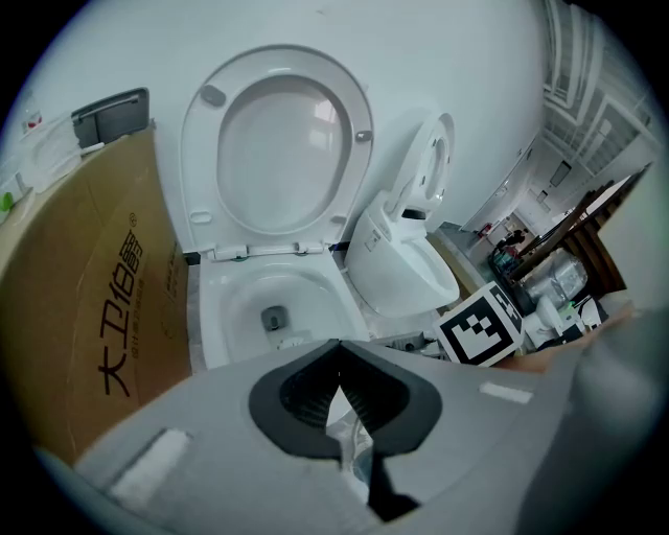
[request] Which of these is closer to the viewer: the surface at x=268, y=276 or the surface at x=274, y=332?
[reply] The surface at x=268, y=276.
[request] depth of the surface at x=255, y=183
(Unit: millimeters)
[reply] 251mm.
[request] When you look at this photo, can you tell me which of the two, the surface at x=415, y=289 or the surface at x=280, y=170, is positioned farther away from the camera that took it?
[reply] The surface at x=415, y=289.
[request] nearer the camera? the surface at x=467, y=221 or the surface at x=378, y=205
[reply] The surface at x=378, y=205.
